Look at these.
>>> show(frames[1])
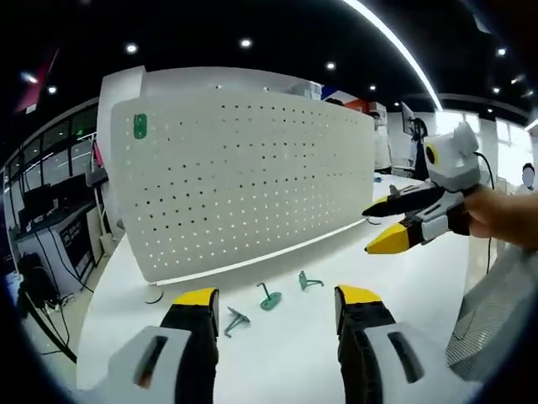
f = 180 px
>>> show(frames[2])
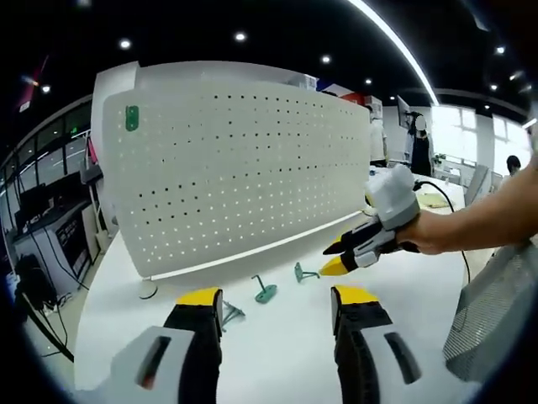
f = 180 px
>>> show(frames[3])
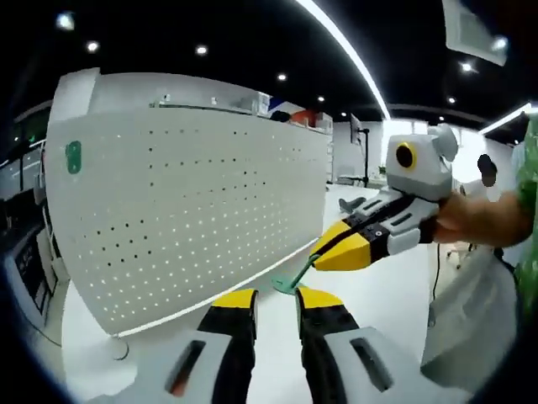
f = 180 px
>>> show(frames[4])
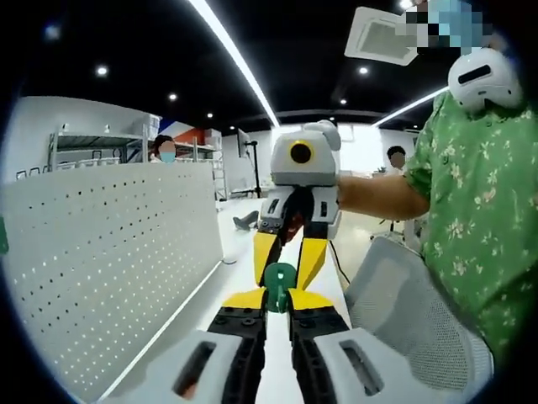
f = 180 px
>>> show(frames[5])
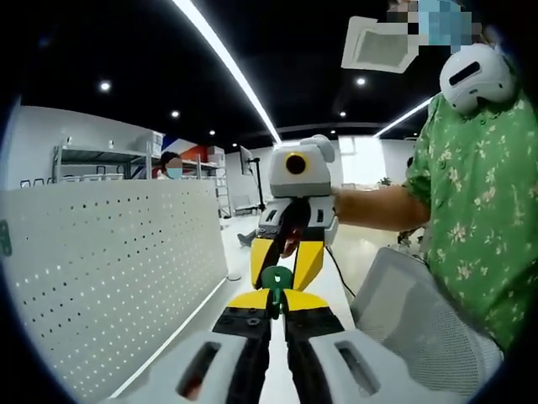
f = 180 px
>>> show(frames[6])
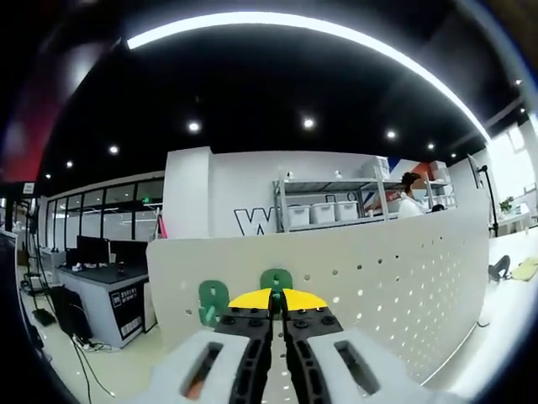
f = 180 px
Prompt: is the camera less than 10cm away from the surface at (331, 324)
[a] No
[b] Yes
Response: [b]

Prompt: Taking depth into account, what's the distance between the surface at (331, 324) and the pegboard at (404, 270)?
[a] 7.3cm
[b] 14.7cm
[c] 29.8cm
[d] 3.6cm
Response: [b]

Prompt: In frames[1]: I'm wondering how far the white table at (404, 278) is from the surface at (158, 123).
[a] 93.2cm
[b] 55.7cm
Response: [b]

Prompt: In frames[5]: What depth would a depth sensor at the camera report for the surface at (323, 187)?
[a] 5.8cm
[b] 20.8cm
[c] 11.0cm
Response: [b]

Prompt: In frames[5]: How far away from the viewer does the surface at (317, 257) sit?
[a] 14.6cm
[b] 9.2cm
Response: [a]

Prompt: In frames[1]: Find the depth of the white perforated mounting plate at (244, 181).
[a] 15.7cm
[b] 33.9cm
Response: [b]

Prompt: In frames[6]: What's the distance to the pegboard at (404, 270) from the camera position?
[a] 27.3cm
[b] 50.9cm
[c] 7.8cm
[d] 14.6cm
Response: [d]

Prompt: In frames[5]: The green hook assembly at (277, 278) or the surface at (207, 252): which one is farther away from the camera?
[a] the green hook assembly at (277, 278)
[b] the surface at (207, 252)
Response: [b]

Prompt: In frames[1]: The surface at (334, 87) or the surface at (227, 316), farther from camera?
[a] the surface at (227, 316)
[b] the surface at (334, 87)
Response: [b]

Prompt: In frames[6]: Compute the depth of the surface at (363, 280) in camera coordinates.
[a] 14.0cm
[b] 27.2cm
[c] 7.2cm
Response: [a]

